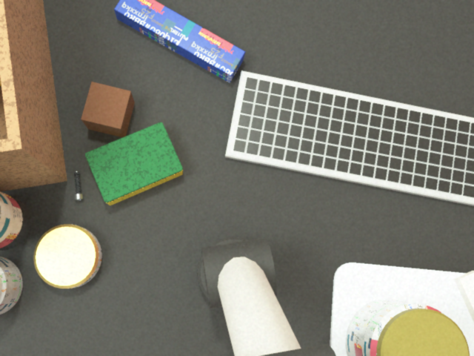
<question>Along the viewing direction, how far away is the keyboard seen at column 352, row 138, in cm? Use a full sentence.</question>
<answer>Looking through the camera, the keyboard seen at column 352, row 138 is about 83.8 cm away.</answer>
<question>distance from camera to the box seen at column 181, row 36, in cm? Use a full sentence.</question>
<answer>In this image, the depth of the box seen at column 181, row 36 is roughly 82.1 cm.</answer>
<question>Under 40 cm from the camera, the bolt seen at column 78, row 187? Write 1 for yes and 0 for no.</question>
<answer>0</answer>
<question>what depth is the can seen at column 67, row 256 at
Give it in cm. Use a full sentence.</question>
<answer>The picture puts the can seen at column 67, row 256 at a depth of 76.0 cm.</answer>
<question>Let me check the distance from the can seen at column 67, row 256 to the keyboard seen at column 352, row 138. Give it in cm. Use a full sentence.</question>
<answer>The segment joining the can seen at column 67, row 256 and the keyboard seen at column 352, row 138 has a length of 43.3 cm.</answer>
<question>Estimate the distance between the camera and the spot at column 466, row 156. Give it in cm. Use a full sentence.</question>
<answer>As far as I can tell, the spot at column 466, row 156 is 84.7 cm from the camera.</answer>
